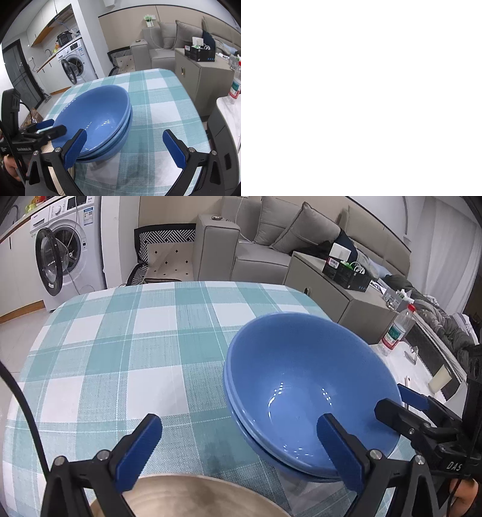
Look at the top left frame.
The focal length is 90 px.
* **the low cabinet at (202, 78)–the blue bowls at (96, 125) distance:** 0.493m
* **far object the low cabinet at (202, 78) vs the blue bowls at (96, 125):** the low cabinet
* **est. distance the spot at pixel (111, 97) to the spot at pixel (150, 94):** 0.154m
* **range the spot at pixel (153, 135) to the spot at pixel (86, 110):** 0.173m
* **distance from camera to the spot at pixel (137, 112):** 0.257m
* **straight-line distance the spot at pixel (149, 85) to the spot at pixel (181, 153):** 0.302m
